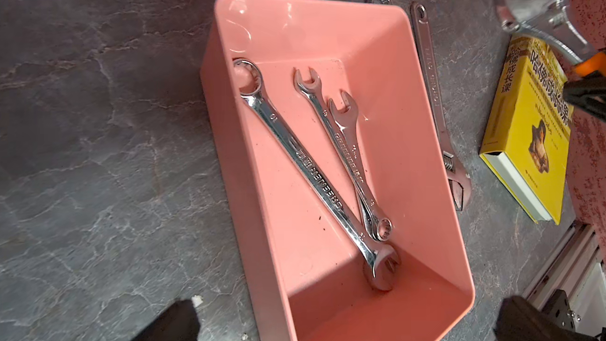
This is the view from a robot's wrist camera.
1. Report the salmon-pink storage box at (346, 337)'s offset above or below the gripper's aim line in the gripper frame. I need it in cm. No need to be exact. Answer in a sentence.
The TCP, moving up or down in the tool frame to center on the salmon-pink storage box at (346, 337), needs to go 15 centimetres down.
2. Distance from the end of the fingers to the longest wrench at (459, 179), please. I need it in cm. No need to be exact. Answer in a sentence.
The separation between the fingertips and the longest wrench at (459, 179) measures 32 centimetres.
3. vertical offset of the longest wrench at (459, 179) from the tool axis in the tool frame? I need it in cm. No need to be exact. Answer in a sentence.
For the arm to point straight at the longest wrench at (459, 179), its up/down shift in the end effector's frame is 13 centimetres down.
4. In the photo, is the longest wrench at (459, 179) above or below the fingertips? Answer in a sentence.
The longest wrench at (459, 179) appears above the fingertips in the photo.
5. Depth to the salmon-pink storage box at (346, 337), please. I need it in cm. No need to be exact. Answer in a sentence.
The salmon-pink storage box at (346, 337) appears at a camera distance of 24 centimetres.
